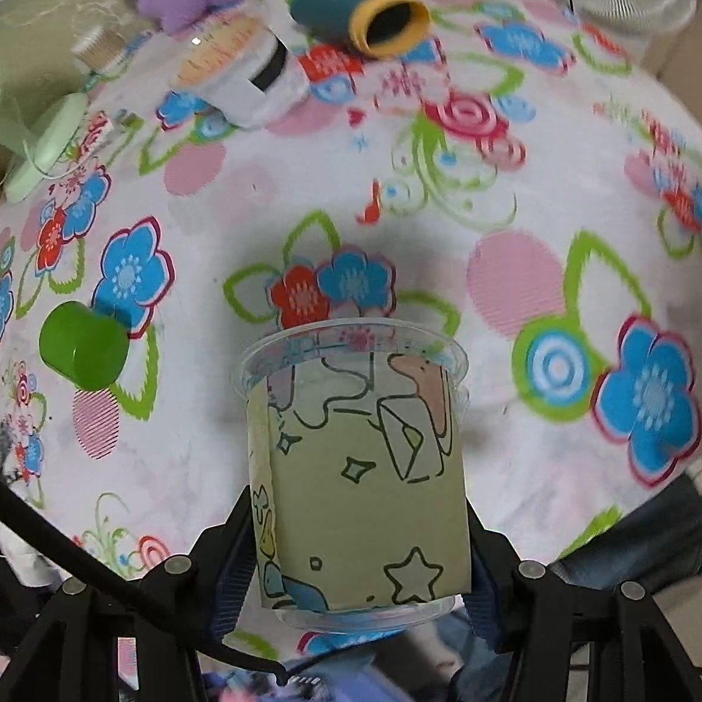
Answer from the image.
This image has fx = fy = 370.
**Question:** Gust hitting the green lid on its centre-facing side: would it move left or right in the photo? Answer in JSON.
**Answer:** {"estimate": "left"}

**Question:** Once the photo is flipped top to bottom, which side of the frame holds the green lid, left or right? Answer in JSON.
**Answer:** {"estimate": "left"}

